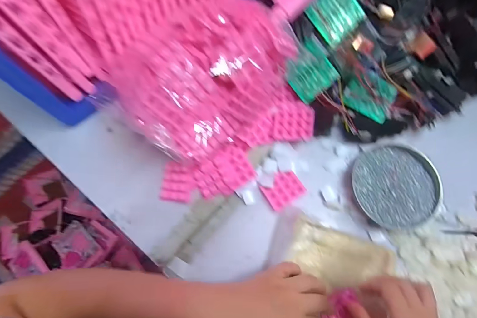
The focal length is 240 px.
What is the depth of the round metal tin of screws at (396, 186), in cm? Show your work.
Endpoints: (351, 186), (442, 186)
Physical span ≈ 14.3 cm
Span in pixels = 442 − 351 = 91 px
Distance from the camera = focal length × physical span / span in pixels = 240 × 14.3 / 91 = 37.7 cm
